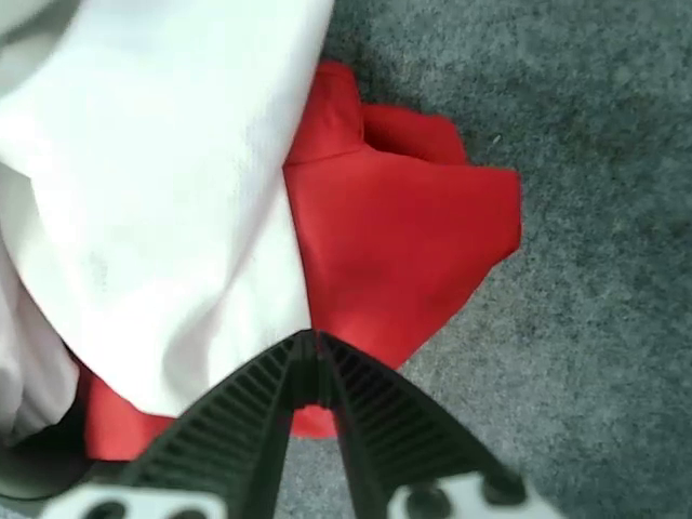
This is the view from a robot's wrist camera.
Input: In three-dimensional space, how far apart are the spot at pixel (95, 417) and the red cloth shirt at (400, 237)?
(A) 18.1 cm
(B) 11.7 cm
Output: B
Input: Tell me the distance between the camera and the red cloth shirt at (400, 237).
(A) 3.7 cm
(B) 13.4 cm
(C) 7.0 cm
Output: B
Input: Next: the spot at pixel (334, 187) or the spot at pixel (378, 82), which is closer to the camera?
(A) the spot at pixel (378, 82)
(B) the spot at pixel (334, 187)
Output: B
